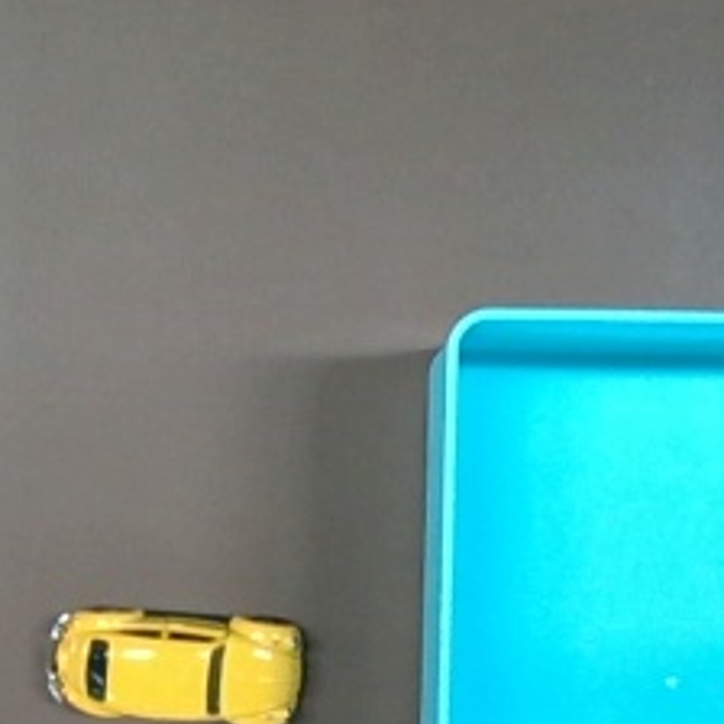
teleop here, will the yellow beetle car fit between the pads at 6 centimeters open?
Answer:
yes
how long the yellow beetle car in real life
Give it in centimeters.
Answer:
11.1 centimeters
Camera-to-yellow beetle car range (centimeters)?
Answer:
52.9 centimeters
